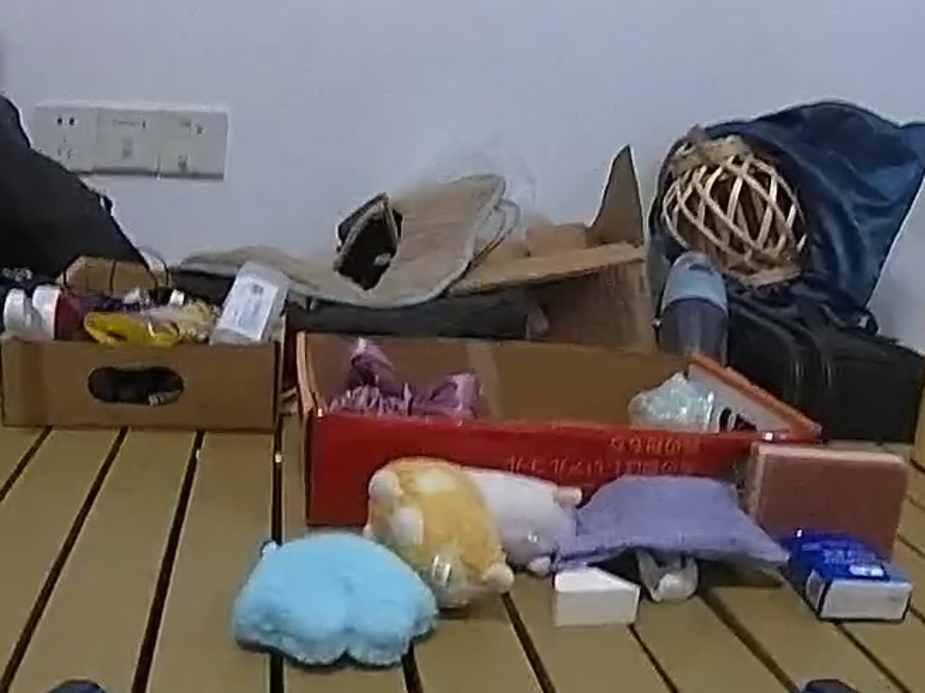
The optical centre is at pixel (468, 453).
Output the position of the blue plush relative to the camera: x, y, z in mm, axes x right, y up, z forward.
(-59, -74, 460)
